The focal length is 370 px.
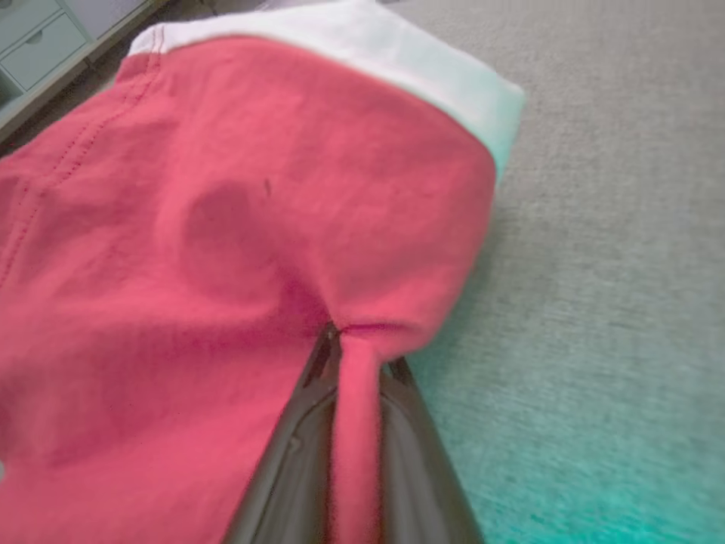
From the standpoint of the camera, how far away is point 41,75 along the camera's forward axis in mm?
1664

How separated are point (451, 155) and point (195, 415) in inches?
3.60

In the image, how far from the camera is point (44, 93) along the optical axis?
5.503 feet

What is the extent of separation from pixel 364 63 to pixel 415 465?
91mm

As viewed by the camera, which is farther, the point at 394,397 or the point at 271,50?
the point at 271,50

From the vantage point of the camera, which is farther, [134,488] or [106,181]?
[106,181]

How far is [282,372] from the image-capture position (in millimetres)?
95

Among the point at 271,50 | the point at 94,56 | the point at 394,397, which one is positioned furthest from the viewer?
the point at 94,56

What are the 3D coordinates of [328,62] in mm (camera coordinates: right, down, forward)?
(-8, -51, 95)

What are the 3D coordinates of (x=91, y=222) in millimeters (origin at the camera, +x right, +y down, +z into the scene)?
(-80, -15, 108)

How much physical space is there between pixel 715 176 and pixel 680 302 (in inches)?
1.71

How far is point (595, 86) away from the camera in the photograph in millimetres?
142

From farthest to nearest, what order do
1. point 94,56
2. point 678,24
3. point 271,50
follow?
1. point 94,56
2. point 678,24
3. point 271,50

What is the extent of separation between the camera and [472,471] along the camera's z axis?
0.082 meters

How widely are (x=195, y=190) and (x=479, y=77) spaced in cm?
7.7

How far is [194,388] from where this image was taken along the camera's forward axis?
95mm

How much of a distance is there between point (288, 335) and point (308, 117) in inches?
2.17

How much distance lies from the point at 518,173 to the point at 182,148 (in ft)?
0.349

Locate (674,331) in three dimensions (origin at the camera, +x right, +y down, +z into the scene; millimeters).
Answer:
(72, 14, 85)

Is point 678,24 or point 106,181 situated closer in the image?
point 106,181

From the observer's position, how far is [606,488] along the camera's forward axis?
0.072 meters

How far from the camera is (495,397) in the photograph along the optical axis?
90 mm

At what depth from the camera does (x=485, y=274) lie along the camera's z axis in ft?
0.358
